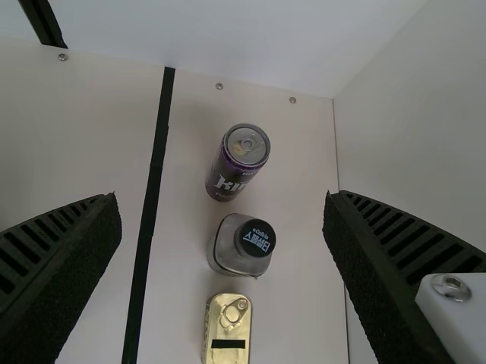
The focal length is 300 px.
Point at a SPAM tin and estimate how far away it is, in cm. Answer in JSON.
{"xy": [227, 330], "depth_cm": 37.0}
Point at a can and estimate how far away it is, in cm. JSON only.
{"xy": [237, 163], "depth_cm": 33.2}
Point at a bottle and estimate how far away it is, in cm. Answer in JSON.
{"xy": [241, 246], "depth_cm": 28.7}
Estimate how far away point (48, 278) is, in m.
0.07
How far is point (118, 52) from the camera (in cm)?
49.1
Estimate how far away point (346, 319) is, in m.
0.46
